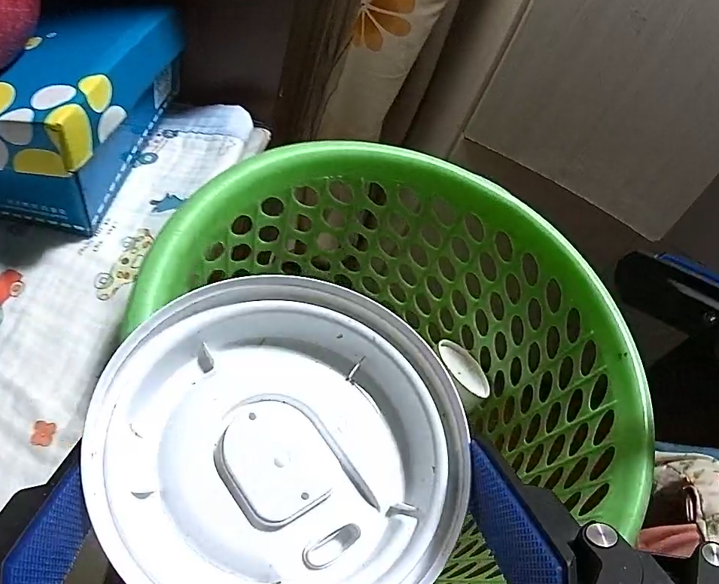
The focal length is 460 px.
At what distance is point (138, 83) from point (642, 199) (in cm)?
64.3

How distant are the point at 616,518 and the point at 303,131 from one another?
36.9cm

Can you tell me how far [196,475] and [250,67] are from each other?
0.960ft

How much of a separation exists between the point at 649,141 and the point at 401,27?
35.8 centimetres

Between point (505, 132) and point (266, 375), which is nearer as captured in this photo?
point (266, 375)

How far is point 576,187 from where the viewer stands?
59.5 centimetres

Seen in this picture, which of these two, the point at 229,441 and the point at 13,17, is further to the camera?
the point at 13,17

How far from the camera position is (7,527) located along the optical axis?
0.06m

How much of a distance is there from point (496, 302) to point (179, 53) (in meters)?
0.28

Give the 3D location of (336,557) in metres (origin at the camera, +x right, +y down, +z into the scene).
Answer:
(-0.003, 0.063, 0.098)

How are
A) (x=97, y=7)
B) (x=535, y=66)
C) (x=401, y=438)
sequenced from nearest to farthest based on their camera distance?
(x=401, y=438)
(x=97, y=7)
(x=535, y=66)

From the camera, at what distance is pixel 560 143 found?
0.55 m

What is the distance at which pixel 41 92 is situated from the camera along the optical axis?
171 mm

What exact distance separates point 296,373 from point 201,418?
0.03 m

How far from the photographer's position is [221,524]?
9.7 cm

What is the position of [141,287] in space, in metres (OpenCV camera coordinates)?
(-0.083, -0.002, 0.164)

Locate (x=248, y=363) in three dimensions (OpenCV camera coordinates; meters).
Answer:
(-0.029, 0.019, 0.120)

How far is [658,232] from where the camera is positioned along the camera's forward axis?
0.61 metres

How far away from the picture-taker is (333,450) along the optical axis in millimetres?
114

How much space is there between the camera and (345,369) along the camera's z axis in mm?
126

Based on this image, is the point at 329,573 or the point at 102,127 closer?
the point at 329,573

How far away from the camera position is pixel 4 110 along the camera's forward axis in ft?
0.52

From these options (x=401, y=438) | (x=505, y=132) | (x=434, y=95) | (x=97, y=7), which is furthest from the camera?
(x=434, y=95)
